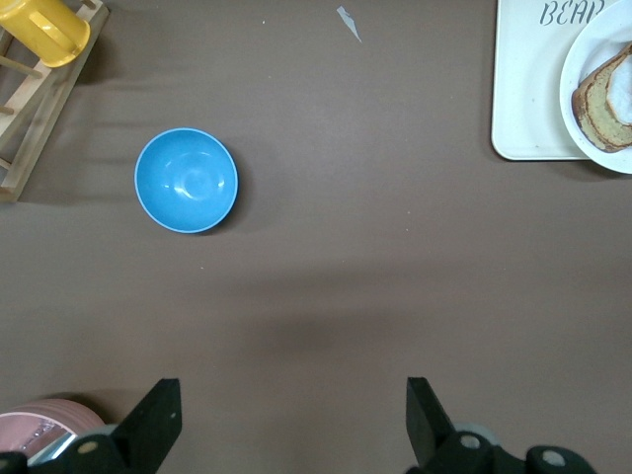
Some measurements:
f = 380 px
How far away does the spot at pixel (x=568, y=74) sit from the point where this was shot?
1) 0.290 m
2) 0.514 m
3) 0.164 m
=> 2
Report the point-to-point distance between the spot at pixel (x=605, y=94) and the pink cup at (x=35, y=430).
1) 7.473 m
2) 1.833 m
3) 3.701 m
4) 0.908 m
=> 4
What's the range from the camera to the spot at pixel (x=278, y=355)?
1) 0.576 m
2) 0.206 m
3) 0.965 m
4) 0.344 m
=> 1
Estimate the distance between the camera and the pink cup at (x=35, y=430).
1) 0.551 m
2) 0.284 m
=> 1
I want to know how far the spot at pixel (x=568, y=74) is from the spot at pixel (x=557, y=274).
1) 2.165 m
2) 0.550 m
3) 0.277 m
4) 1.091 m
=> 3
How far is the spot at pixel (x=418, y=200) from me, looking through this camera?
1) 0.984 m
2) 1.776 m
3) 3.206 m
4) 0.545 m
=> 4
